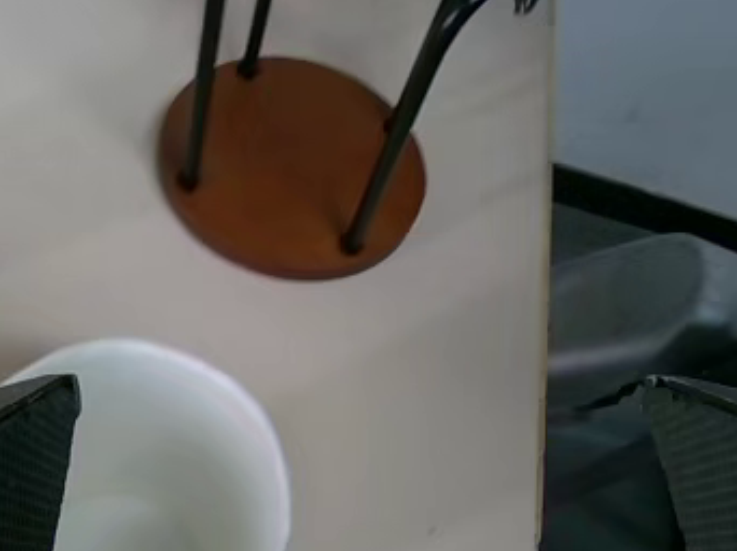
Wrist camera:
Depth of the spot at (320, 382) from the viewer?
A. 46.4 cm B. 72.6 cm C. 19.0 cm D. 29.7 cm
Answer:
D.
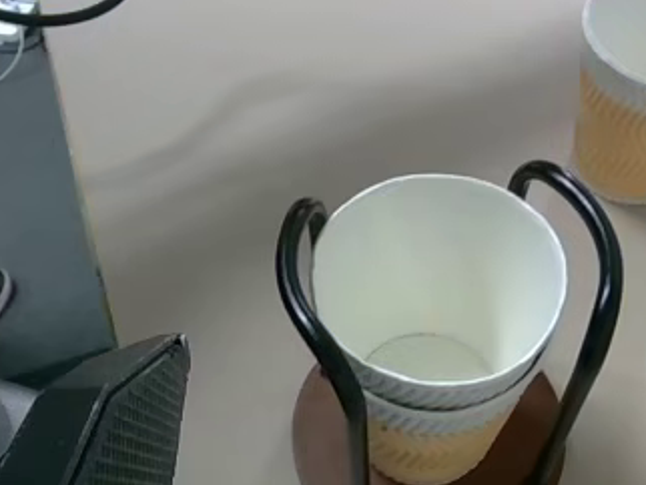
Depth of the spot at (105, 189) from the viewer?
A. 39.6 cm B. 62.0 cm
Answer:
A.
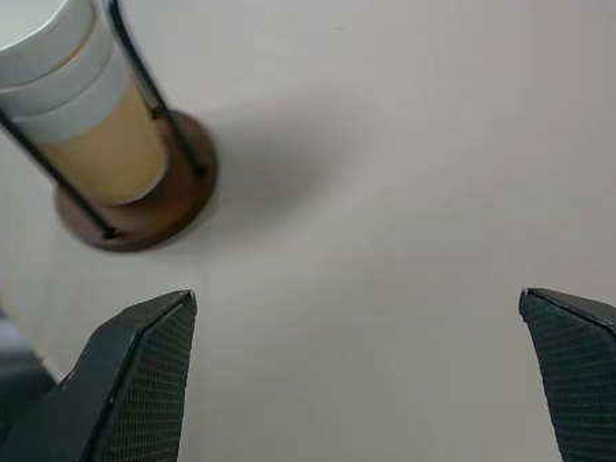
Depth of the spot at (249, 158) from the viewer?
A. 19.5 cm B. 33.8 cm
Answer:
B.
